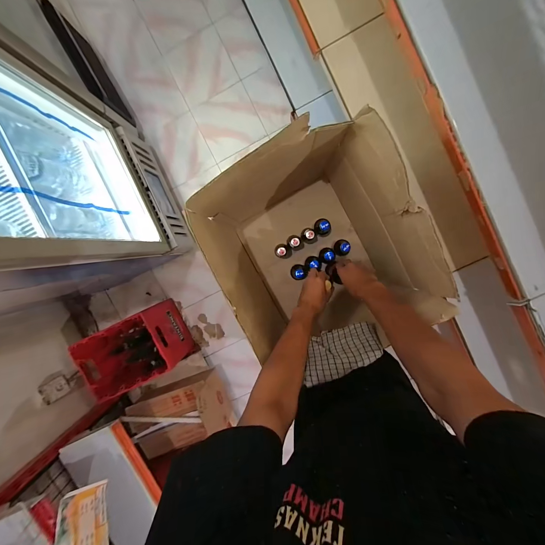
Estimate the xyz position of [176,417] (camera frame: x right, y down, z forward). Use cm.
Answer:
(-44.0, 66.2, 116.8)

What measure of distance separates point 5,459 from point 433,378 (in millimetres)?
1440

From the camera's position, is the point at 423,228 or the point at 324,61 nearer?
the point at 423,228

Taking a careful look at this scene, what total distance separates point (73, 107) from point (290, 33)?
90.2 cm

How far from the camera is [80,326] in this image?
147.6cm

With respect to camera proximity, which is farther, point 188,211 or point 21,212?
point 21,212

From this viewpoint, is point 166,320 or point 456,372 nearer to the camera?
point 456,372

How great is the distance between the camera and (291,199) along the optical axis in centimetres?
83.4

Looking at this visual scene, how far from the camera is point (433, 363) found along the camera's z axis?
1.162 ft

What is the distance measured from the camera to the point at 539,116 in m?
0.560

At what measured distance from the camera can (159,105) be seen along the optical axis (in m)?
1.292

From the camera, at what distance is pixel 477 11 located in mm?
539

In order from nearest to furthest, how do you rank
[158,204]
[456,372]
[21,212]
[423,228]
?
[456,372] → [423,228] → [21,212] → [158,204]

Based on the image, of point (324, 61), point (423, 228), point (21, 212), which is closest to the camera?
point (423, 228)

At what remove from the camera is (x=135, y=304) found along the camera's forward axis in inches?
55.04

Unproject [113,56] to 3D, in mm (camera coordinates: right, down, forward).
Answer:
(-780, -1058, 1250)

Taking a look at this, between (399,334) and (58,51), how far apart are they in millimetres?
1487

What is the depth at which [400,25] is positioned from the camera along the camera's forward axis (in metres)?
0.527

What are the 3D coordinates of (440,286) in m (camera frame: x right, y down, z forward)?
(0.333, 0.027, 0.507)

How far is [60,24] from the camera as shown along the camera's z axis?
3.237 ft

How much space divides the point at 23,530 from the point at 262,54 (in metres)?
1.792

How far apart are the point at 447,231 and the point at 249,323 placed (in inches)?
30.98

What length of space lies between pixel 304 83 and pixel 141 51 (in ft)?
2.683
